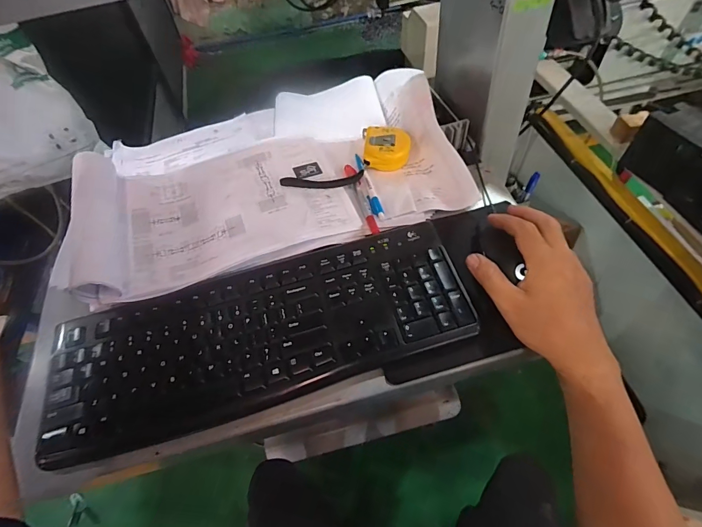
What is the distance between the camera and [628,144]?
921mm

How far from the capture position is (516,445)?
4.072ft

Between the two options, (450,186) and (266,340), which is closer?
(266,340)

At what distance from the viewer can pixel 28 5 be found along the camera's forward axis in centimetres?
41.2

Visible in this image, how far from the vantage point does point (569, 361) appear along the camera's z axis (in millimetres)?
322

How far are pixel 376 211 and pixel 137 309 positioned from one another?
29.5 cm

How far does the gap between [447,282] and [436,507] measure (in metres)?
1.156

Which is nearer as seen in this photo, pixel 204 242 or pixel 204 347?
pixel 204 347

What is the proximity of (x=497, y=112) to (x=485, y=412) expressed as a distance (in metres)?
1.120

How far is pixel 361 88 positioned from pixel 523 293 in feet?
1.377

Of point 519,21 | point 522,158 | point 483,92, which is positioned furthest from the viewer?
point 522,158

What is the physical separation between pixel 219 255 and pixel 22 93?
49.8cm

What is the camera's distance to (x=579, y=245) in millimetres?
1281

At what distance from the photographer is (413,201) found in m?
0.464

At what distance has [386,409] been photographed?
48.12 inches

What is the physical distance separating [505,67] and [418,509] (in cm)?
130.5

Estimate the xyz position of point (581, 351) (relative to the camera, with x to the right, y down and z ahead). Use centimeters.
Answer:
(20.1, 7.7, 31.8)

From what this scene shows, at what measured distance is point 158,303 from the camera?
40.5 centimetres

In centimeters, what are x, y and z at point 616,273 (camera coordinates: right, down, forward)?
(84.9, 3.1, 117.0)

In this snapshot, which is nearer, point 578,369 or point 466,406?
point 578,369

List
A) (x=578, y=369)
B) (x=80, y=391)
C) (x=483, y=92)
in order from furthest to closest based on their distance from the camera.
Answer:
(x=483, y=92) → (x=80, y=391) → (x=578, y=369)

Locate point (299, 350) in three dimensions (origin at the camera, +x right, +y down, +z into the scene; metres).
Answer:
(-0.051, 0.087, 0.367)

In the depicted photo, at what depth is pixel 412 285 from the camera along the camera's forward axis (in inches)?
15.41
